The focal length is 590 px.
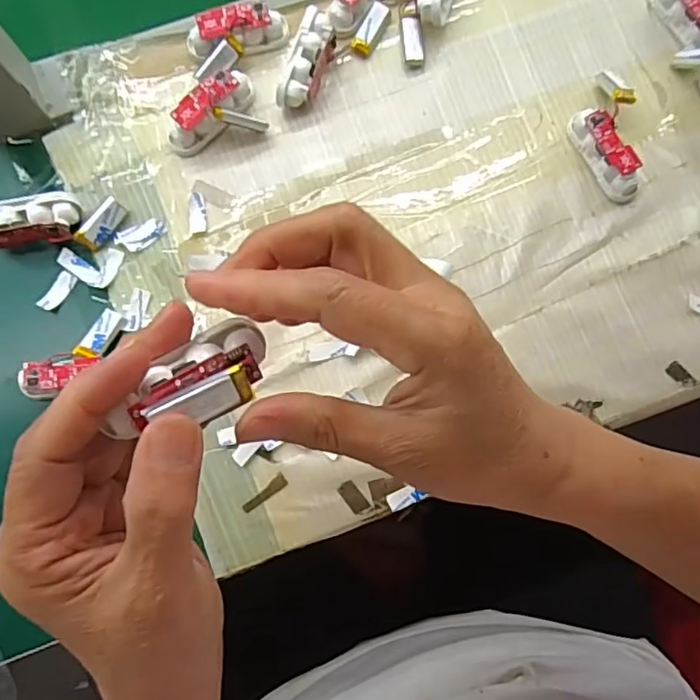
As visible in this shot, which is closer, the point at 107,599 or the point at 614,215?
the point at 107,599

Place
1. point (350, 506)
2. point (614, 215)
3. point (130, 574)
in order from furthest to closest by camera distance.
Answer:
point (614, 215) > point (350, 506) > point (130, 574)

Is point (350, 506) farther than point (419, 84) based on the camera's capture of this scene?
No

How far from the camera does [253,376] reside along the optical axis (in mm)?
207

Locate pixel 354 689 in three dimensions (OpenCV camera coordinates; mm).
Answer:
(4, 228, 370)

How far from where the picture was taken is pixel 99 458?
7.98 inches

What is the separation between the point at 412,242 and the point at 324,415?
199 millimetres

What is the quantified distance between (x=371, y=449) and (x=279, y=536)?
0.15 metres

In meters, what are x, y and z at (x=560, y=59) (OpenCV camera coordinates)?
(0.139, -0.187, 0.398)

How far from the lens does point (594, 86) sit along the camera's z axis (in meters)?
0.39

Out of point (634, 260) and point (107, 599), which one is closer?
point (107, 599)

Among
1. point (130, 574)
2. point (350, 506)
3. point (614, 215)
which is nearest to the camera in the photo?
point (130, 574)

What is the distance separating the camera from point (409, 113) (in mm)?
390

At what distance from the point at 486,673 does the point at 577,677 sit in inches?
2.38

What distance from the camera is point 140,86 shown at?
397 mm

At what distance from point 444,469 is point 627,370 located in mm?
197

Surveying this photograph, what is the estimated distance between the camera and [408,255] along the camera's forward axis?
211 millimetres

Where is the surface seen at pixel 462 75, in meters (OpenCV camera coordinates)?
(0.074, -0.174, 0.396)

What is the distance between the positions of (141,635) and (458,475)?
11.9cm

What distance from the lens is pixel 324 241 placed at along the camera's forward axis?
0.20m

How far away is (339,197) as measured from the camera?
0.38 meters

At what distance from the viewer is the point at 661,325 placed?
0.35 metres
